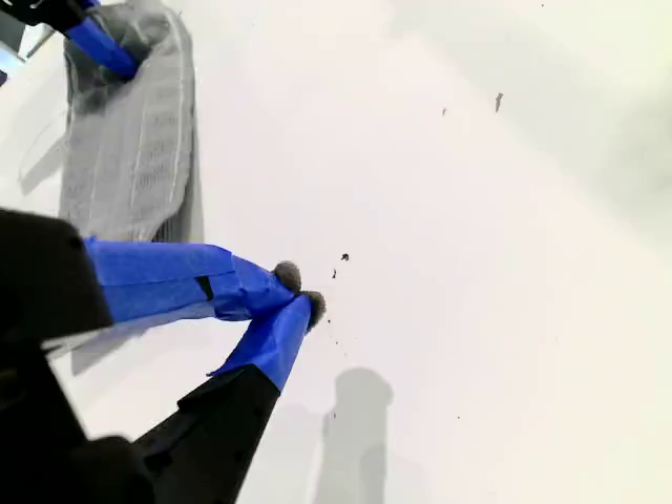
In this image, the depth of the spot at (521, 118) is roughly 19.1 centimetres.
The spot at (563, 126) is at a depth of 18.1 centimetres.
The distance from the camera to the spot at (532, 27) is 20.8 centimetres.
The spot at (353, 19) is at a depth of 27.6 centimetres.
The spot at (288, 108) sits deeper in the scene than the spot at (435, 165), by 6.7 centimetres.
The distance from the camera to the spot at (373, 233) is 20.3 centimetres.
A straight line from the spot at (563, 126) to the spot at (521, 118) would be 1.7 centimetres long.
